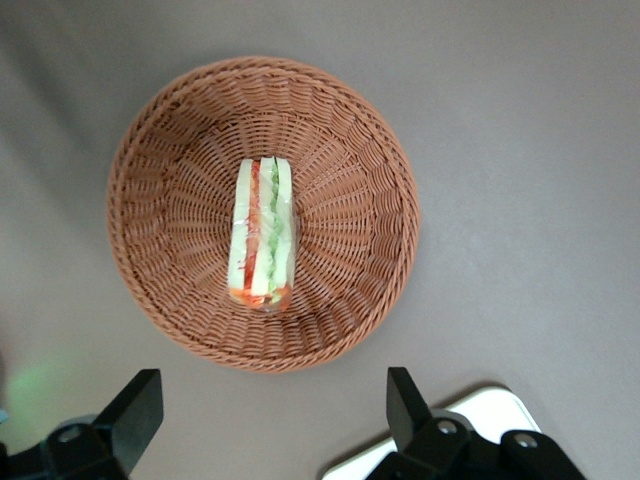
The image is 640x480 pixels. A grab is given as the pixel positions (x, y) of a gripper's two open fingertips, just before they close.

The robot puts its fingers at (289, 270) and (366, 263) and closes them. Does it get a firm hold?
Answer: No

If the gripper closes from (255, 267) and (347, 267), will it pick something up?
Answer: No

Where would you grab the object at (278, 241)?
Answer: [[221, 249], [302, 246]]

